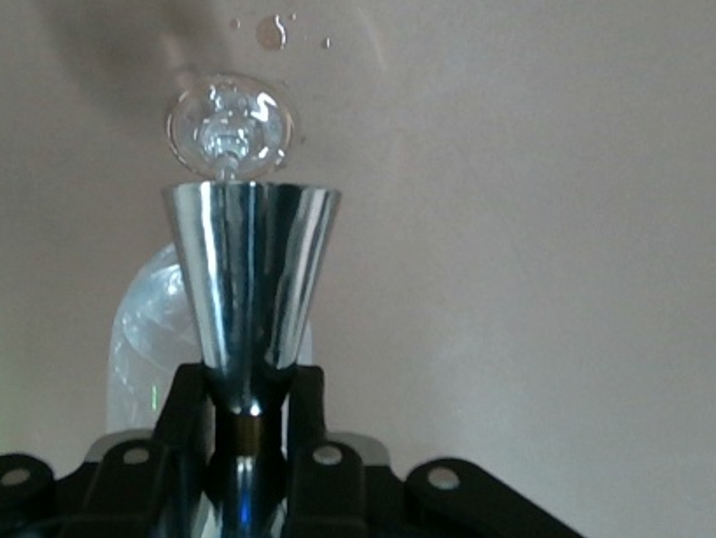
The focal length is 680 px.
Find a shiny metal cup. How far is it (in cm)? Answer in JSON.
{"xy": [252, 239], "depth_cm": 14.4}
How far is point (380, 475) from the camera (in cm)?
12.0
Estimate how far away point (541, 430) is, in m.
0.580
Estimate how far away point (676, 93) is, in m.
0.364
